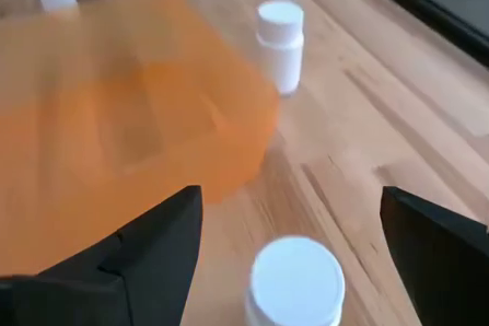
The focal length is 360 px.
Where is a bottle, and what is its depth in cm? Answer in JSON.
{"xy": [280, 12], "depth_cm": 27.1}
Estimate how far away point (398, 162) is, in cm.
26.1
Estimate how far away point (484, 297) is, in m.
0.07
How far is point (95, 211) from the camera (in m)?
0.18
